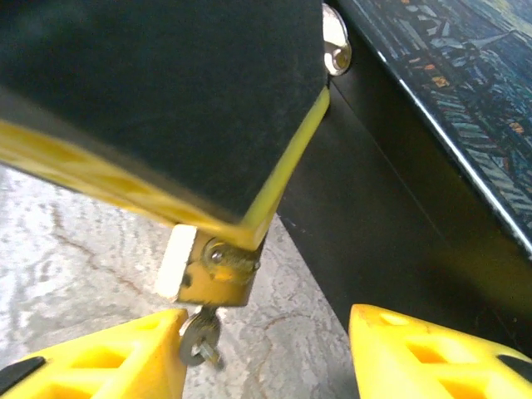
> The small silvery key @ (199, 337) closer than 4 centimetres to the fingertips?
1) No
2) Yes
2)
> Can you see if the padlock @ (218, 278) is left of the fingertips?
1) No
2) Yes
2)
